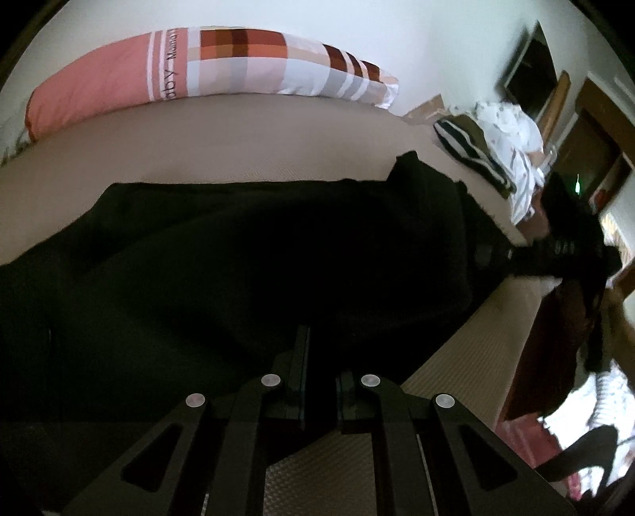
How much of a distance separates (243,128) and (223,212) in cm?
19.6

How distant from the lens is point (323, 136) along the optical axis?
34.1 cm

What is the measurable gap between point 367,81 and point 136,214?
1.938 feet

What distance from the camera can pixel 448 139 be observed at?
0.643 meters

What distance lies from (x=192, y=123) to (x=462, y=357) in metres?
0.428

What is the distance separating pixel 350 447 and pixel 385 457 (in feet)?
0.314

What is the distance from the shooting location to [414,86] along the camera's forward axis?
637mm

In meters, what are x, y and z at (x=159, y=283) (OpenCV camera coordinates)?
(-0.103, 0.011, 0.135)

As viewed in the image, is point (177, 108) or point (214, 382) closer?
point (214, 382)

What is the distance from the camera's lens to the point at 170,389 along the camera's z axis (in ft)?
0.341

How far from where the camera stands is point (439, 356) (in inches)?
6.55

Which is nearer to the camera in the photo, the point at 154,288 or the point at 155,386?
the point at 155,386

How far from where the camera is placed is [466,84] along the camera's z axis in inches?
27.28

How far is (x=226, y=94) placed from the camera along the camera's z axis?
0.362 metres

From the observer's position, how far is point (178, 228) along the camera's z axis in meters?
0.157

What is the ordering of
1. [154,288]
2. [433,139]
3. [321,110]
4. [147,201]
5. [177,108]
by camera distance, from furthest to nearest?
[433,139] → [321,110] → [177,108] → [147,201] → [154,288]

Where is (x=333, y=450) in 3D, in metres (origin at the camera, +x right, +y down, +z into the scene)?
(0.009, 0.109, 0.115)
